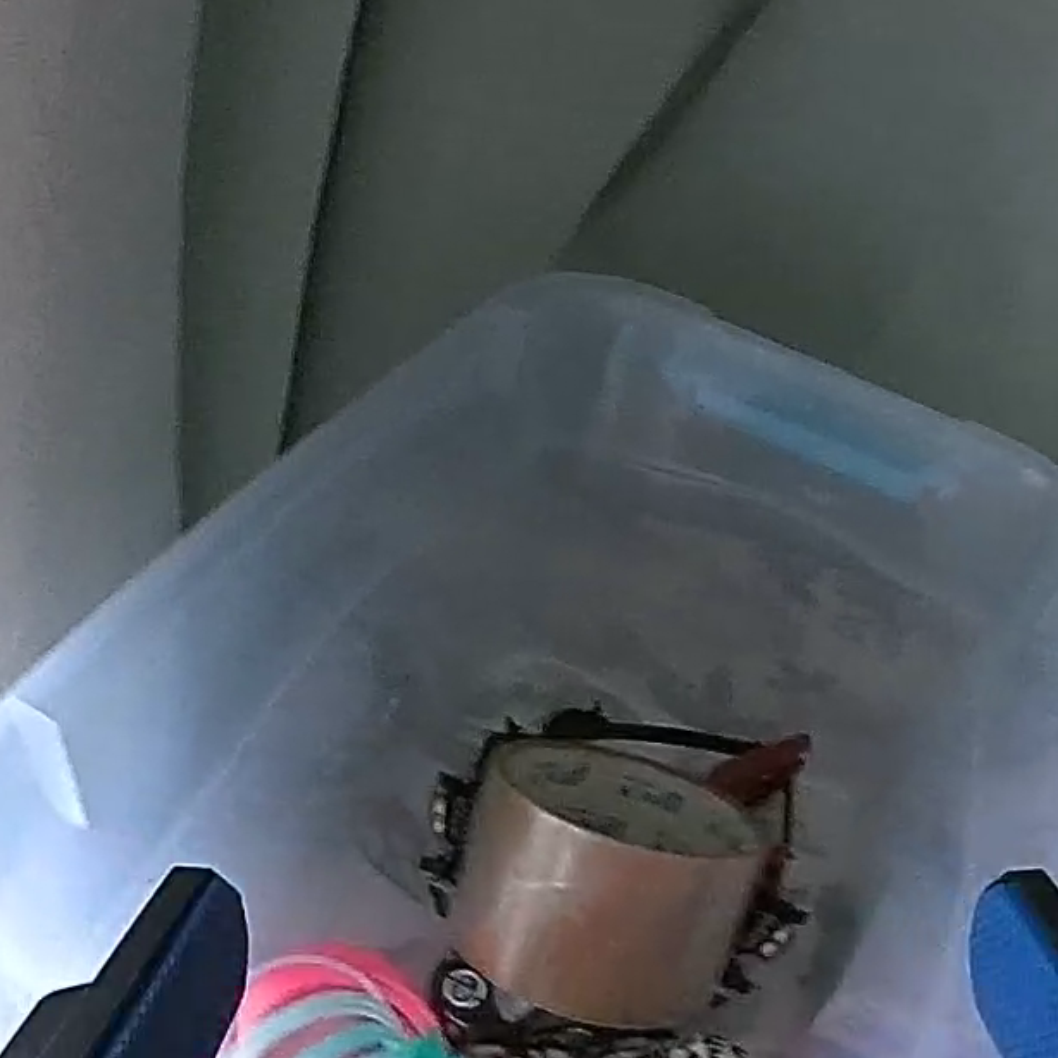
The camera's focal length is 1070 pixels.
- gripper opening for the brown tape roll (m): 0.08
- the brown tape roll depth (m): 0.28
